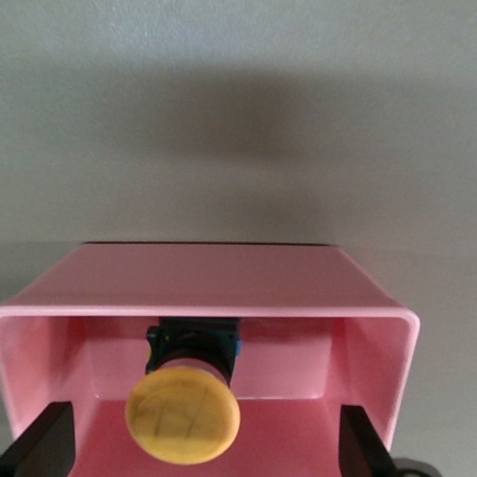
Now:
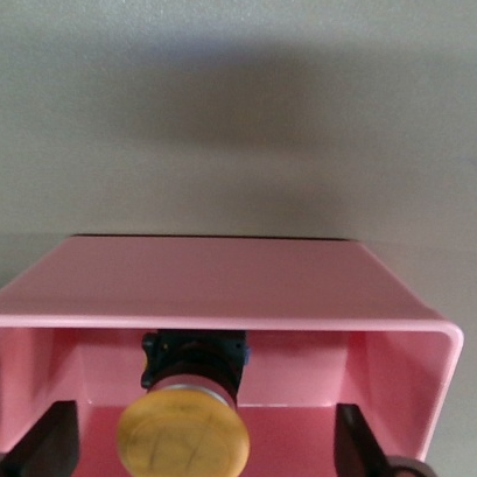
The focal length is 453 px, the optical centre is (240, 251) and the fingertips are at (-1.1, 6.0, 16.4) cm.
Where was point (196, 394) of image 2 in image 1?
[194, 371]
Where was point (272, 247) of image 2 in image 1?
[261, 251]
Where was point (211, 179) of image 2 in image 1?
[207, 191]
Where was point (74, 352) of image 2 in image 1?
[83, 348]
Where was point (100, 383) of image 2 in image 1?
[107, 377]
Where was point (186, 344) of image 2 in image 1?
[185, 335]
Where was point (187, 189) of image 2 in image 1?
[185, 201]
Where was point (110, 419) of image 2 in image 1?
[114, 412]
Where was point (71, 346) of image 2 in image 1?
[82, 343]
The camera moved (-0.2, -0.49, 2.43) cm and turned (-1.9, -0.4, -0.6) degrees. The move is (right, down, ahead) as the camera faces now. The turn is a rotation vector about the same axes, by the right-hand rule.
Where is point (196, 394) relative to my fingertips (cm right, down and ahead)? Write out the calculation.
Same point in image 1: (194, 371)
Lens distortion: small
Without the rotation = (194, 371) rotated by (1.9, 0.4, 0.6) degrees = (196, 355)
Parallax in y = 355 − 394 = -39 px
Pixels from centre = 355 − 251 = 104 px
Depth = (focal length × move down − pixels from centre × move ahead) / parallax = (453 × (-0.49) − 104 × 2.43) / (-39) = (-221.97 − 252.72) / (-39) = -474.69 / (-39) = 12.2 cm
Right of the camera = (x − centre x) × depth / focal length = (196 − 240) × 12.2 / 453 = -1.2 cm
Down from the camera = (y − centre y) × depth / focal length = (394 − 251) × 12.2 / 453 = 3.9 cm
From the fingertips = (right, down, depth) − fingertips = (-1.2, 3.9, 12.2) − (-1.1, 6.0, 16.4) = (-0.1, -2.1, -4.2) cm
Would the fingertips close on that exact spot? no
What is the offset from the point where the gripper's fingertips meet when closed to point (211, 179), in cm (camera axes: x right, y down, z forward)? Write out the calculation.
Same point in image 1: (207, 191)
Lens distortion: small
Without the rotation = (207, 191) rotated by (1.9, 0.4, 0.6) degrees = (211, 175)
Parallax in y = 175 − 179 = -4 px, too small to triangulate
Depth by eye ≈ 17.8 cm
Right of the camera = (x − centre x) × depth / focal length = (211 − 240) × 17.8 / 453 = -1.1 cm
Down from the camera = (y − centre y) × depth / focal length = (179 − 251) × 17.8 / 453 = -2.8 cm
From the fingertips = (right, down, depth) − fingertips = (-1.1, -2.8, 17.8) − (-1.1, 6.0, 16.4) = (0.0, -8.8, 1.4) cm
Would the fingertips close on that exact spot? no
